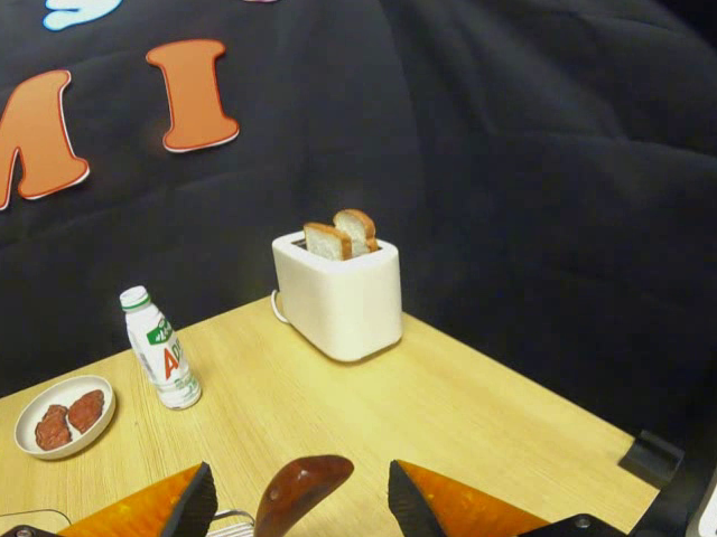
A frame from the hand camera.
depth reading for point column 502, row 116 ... 69cm.
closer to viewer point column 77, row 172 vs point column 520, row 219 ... Point column 77, row 172.
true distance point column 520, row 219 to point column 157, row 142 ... 80cm.
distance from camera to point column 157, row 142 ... 60cm.
